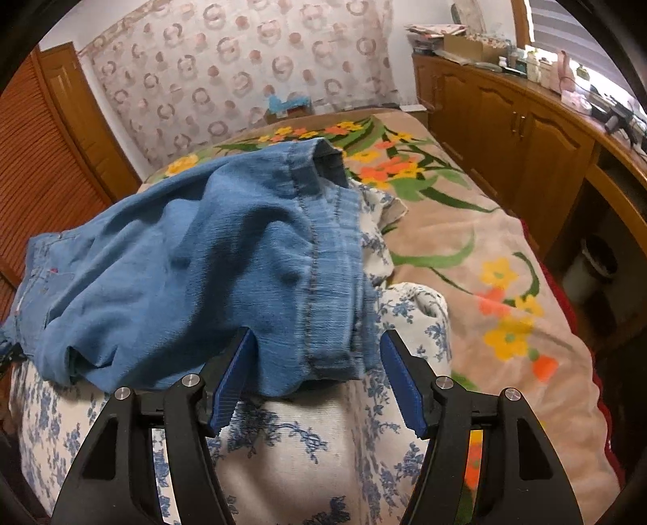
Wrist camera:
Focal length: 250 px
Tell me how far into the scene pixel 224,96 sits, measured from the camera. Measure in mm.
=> About 1435 millimeters.
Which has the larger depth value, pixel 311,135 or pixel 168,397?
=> Pixel 311,135.
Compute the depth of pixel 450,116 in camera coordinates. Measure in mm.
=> About 1195 millimeters.
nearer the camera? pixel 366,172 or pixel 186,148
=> Pixel 366,172.
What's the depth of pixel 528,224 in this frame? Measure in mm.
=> About 812 millimeters.
